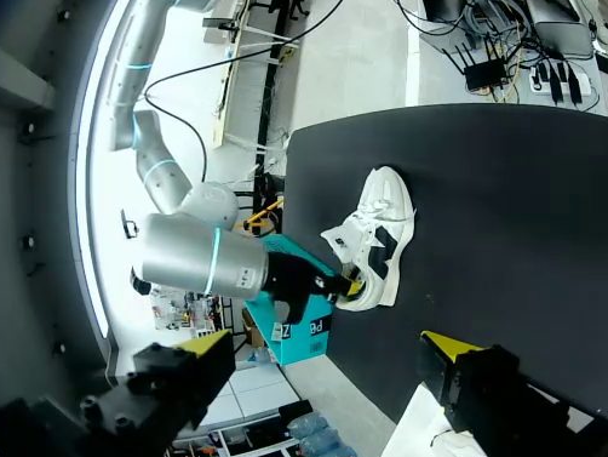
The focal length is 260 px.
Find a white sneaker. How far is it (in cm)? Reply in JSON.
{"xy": [370, 240], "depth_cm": 45.9}
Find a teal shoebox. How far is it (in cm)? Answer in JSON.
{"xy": [299, 342], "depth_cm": 69.4}
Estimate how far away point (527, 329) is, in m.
0.271
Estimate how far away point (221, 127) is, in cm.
242.6
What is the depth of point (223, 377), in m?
0.090
